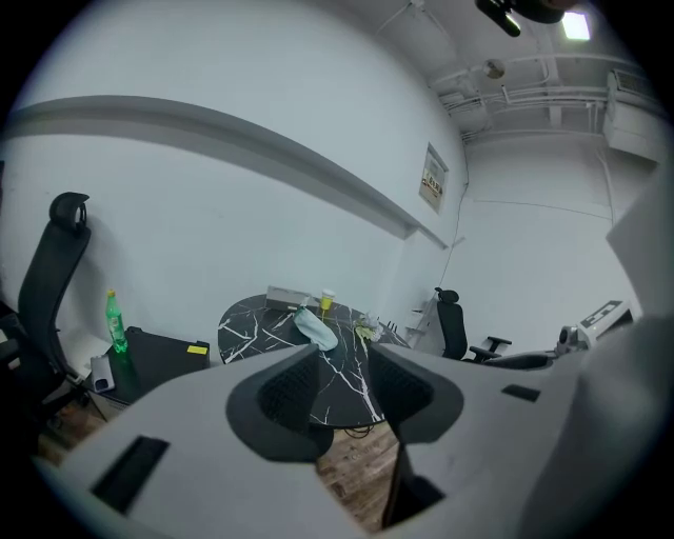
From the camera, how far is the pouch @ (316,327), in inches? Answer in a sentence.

Measured from the camera, the pouch @ (316,327) is 19.9 in away.

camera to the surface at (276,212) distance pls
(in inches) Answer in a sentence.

Relative to the camera, the surface at (276,212) sits at a depth of 30.9 in.

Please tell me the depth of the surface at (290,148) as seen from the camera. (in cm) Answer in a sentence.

In this image, the depth of the surface at (290,148) is roughly 67.7 cm.

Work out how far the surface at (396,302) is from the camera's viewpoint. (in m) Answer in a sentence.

From where the picture was taken, the surface at (396,302) is about 1.393 m away.

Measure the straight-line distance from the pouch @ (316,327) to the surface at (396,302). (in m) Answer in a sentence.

A string stretched from the pouch @ (316,327) to the surface at (396,302) would measure 1.075 m.

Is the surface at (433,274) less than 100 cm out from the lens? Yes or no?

no

